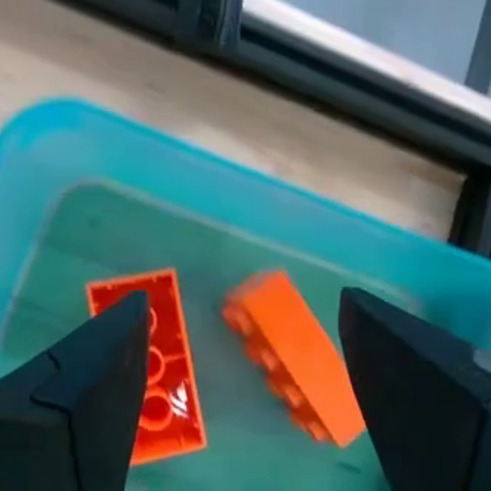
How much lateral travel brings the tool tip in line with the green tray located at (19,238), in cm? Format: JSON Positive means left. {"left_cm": 8.1}
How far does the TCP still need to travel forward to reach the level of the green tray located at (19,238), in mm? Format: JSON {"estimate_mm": 74}
